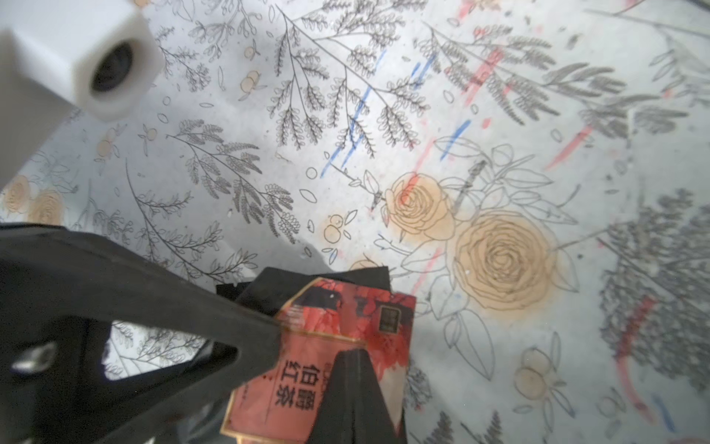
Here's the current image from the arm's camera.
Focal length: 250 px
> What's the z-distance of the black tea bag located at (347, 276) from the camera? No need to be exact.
0.12m
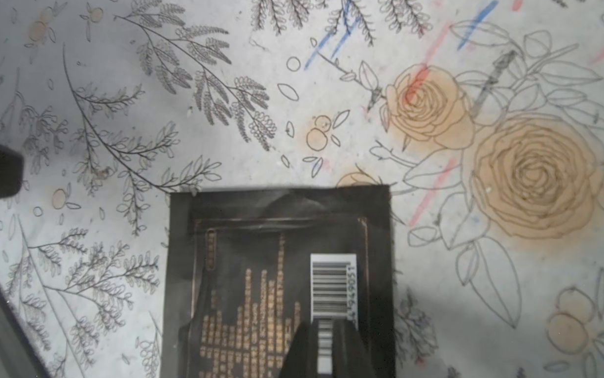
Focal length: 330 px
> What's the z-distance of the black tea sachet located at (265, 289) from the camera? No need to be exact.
0.13m
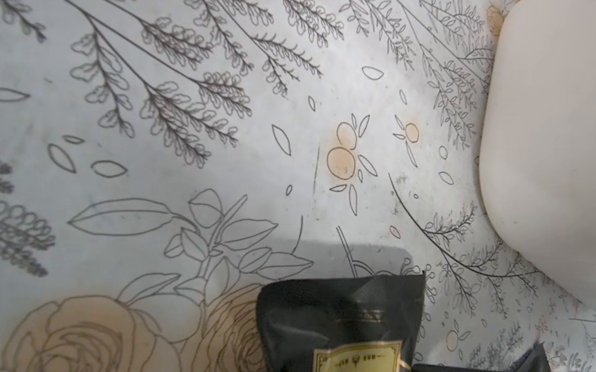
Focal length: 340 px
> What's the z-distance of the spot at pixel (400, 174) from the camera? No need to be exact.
0.14m
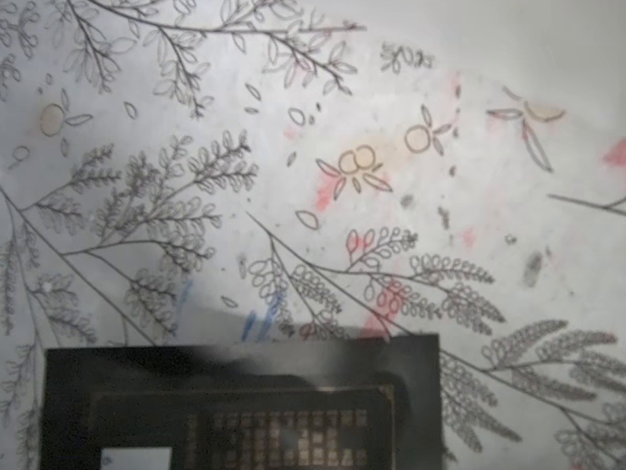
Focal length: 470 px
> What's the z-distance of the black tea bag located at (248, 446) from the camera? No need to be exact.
0.10m
